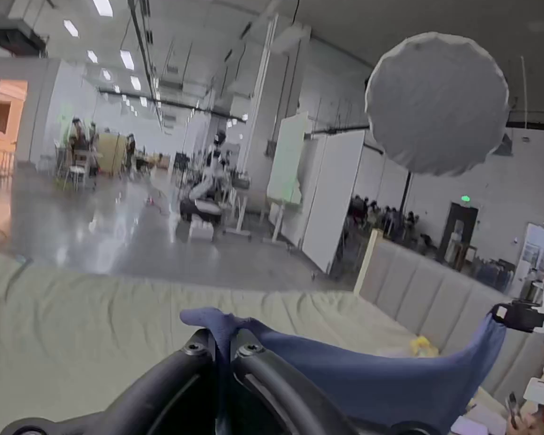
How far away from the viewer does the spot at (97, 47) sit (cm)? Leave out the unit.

522.8

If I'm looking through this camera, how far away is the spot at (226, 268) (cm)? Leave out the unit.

278.8

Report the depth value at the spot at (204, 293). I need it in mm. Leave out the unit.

1088

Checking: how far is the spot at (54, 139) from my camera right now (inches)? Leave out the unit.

198.4

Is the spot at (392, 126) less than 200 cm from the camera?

Yes.

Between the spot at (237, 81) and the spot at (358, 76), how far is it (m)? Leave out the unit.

3.829

